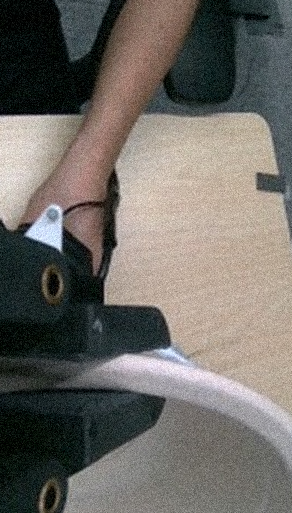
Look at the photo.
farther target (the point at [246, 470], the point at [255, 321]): point at [255, 321]
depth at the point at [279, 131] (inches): 56.6
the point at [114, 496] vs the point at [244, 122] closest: point at [114, 496]
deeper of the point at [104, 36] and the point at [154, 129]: point at [154, 129]
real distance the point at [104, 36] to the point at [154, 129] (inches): 4.3
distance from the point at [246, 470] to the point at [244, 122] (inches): 20.0
